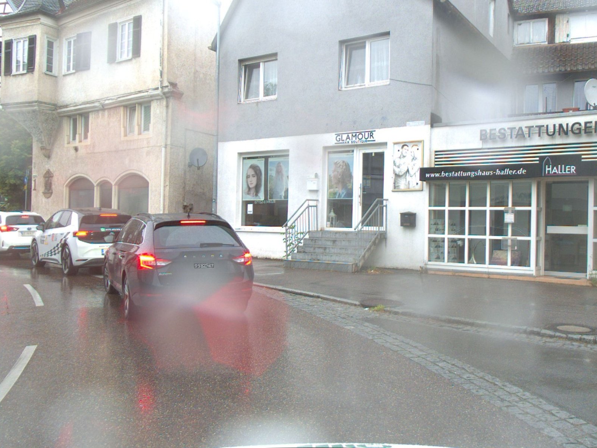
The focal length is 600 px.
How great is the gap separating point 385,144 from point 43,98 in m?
16.0

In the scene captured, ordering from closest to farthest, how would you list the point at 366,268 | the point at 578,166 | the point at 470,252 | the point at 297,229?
1. the point at 578,166
2. the point at 470,252
3. the point at 366,268
4. the point at 297,229

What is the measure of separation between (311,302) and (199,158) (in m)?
12.5

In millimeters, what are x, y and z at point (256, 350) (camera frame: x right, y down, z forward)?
(-563, 1615, 8110)

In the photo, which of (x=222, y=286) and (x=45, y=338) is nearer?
(x=45, y=338)

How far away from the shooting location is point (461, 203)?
1763 cm

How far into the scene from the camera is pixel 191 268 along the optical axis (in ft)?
26.5

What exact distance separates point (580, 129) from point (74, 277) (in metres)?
12.0

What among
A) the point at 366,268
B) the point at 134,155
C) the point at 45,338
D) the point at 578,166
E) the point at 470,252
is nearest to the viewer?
the point at 45,338

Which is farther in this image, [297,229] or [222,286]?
[297,229]

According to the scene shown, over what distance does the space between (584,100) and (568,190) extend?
6412 millimetres

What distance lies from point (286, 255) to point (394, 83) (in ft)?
19.1

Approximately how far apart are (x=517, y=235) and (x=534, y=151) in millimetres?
1984

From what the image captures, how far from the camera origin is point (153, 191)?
2235 centimetres

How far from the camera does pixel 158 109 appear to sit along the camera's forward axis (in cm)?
2228

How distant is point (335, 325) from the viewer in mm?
8402

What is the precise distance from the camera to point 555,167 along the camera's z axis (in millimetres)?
13225

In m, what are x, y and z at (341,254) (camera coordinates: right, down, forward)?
(1.11, 0.76, 15.58)

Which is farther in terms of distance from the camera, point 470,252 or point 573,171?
point 470,252

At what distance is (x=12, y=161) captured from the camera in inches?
1430

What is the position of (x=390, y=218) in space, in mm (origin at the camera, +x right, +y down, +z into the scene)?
(2492, -131, 16310)

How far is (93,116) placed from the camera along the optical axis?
24947 millimetres

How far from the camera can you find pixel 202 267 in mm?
8108
